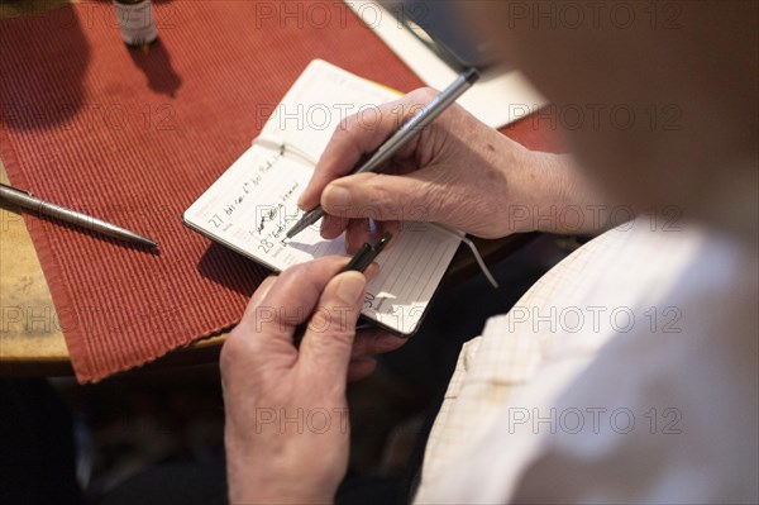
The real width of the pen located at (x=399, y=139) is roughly 0.7 cm.
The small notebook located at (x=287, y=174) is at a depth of 53.6 cm.
